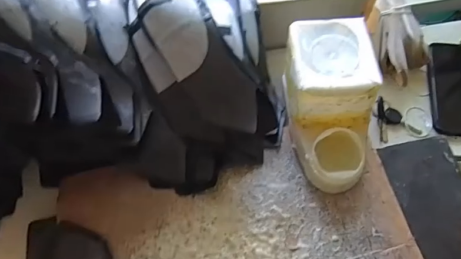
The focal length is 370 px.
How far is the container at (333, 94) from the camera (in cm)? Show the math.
Edge pixels: (334, 18), (334, 193)
Actual size ≈ 24.0 cm
Size in the image = 193 − 18 = 175 px
Distance from the camera = focal length × actual size ÷ size in the image = 370 × 24.0 ÷ 175 = 50.7 cm
